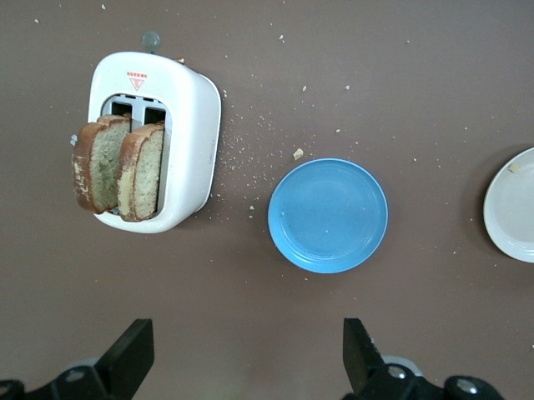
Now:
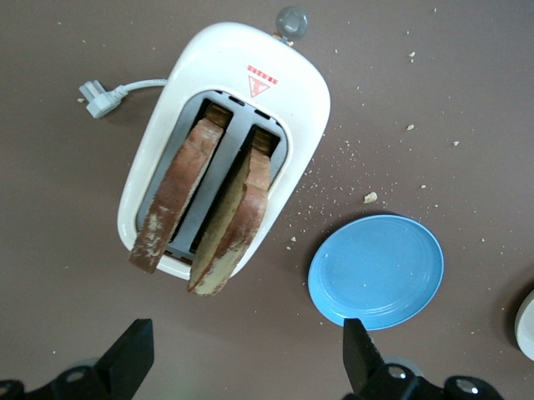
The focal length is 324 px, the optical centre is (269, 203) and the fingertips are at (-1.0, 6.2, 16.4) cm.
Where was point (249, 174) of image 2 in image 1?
[135, 130]
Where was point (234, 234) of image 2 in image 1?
[123, 160]
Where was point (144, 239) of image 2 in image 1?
[76, 181]
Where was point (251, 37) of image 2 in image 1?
[124, 56]
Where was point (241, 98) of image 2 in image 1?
[131, 94]
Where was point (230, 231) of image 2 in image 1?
[120, 159]
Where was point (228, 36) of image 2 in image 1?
[111, 60]
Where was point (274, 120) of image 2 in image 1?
[156, 100]
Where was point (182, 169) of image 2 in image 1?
[85, 132]
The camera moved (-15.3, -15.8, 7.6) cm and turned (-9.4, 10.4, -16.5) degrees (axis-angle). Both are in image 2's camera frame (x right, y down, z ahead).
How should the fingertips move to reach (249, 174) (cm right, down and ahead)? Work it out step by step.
In image 1: (135, 130)
Lens distortion: small
Corrected for the turn = (135, 130) rotated by (9.4, -10.4, 16.5) degrees = (89, 10)
Parallax in y = 10 − 174 = -164 px
Pixels from centre = 10 − 203 = -193 px
Depth = (focal length × move down − pixels from centre × move ahead) / parallax = (324 × (-15.8) − (-193) × 7.6) / (-164) = (-5119.2 − (-1466.8)) / (-164) = -3652.4 / (-164) = 22.3 cm
Right of the camera = (x − centre x) × depth / focal length = (249 − 269) × 22.3 / 324 = -1.4 cm
Down from the camera = (y − centre y) × depth / focal length = (174 − 203) × 22.3 / 324 = -2.0 cm
Offset = (right, down, depth) − fingertips = (-1.4, -2.0, 22.3) − (-1.0, 6.2, 16.4) = (-0.4, -8.2, 5.9) cm
Is that point where the fingertips would close? no
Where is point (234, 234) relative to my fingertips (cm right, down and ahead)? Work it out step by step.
In image 1: (123, 160)
Lens distortion: small
Corrected for the turn = (123, 160) rotated by (9.4, -10.4, 16.5) degrees = (66, 41)
Parallax in y = 41 − 234 = -193 px
Pixels from centre = 41 − 203 = -162 px
Depth = (focal length × move down − pixels from centre × move ahead) / parallax = (324 × (-15.8) − (-162) × 7.6) / (-193) = (-5119.2 − (-1231.2)) / (-193) = -3888 / (-193) = 20.1 cm
Right of the camera = (x − centre x) × depth / focal length = (234 − 269) × 20.1 / 324 = -2.2 cm
Down from the camera = (y − centre y) × depth / focal length = (234 − 203) × 20.1 / 324 = 1.9 cm
Offset = (right, down, depth) − fingertips = (-2.2, 1.9, 20.1) − (-1.0, 6.2, 16.4) = (-1.2, -4.3, 3.7) cm
Is that point where the fingertips would close? no
